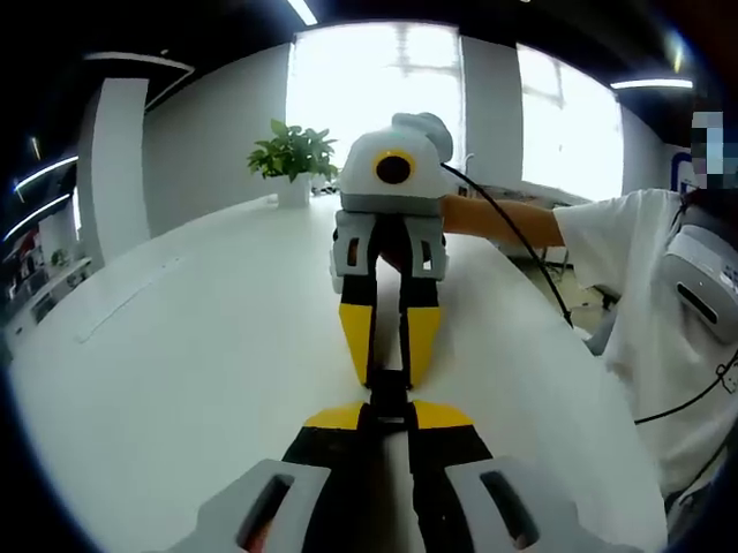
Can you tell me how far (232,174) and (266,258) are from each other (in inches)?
98.68

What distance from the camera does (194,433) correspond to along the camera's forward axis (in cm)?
9.2

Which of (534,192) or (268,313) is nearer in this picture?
(268,313)

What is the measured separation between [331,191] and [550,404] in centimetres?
137.6

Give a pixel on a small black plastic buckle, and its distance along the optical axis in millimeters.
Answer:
(389, 392), 129 millimeters

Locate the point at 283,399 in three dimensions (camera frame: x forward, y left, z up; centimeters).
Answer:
(12.8, 5.8, -6.5)

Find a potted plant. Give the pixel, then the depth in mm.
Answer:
(291, 156), 779 mm

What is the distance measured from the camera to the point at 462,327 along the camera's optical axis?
193mm

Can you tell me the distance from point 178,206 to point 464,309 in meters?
3.442

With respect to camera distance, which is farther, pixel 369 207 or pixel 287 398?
pixel 369 207

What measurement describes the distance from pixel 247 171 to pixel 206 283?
2.440 metres

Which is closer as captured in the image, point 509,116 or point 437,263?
point 437,263

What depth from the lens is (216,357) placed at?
0.152 meters

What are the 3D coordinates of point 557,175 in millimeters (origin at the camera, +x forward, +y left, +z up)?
(1909, -1914, 1239)

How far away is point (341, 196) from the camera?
0.173m

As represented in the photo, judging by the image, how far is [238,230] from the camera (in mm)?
526

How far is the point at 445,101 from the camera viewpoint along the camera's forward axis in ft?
5.844

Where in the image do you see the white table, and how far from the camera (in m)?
(173, 346), 0.156 m

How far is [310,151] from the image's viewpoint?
2.641 feet

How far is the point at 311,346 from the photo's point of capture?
0.173 metres
